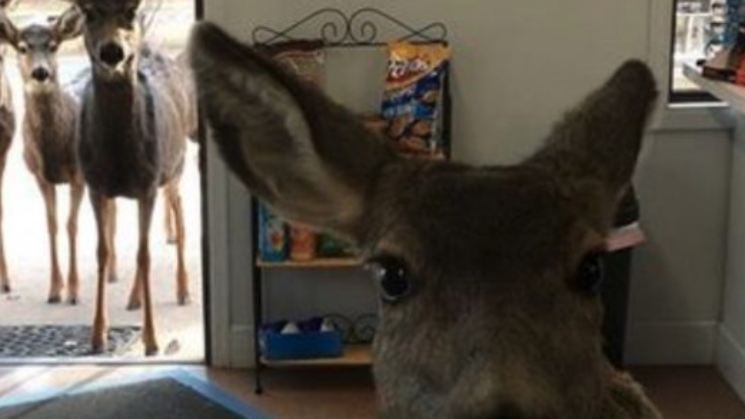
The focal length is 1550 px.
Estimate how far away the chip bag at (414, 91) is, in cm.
446.9
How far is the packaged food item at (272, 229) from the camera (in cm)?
463.3
